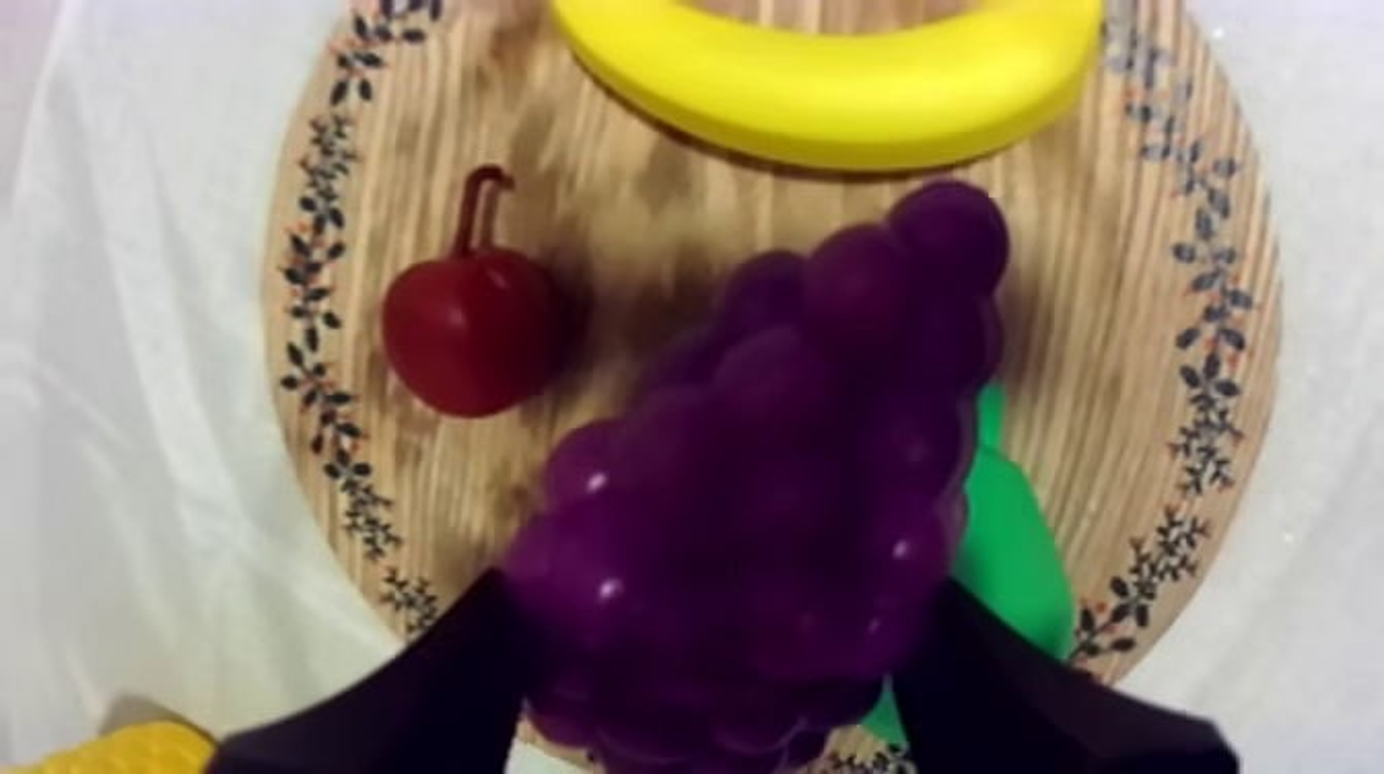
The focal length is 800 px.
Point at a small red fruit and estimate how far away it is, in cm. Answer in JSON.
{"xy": [468, 318], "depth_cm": 20.4}
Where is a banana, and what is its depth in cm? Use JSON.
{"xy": [915, 97], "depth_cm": 18.3}
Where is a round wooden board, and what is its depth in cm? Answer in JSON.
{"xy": [450, 89], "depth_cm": 23.2}
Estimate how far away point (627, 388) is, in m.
0.24
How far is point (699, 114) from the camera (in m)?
0.20
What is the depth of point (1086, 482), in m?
0.21
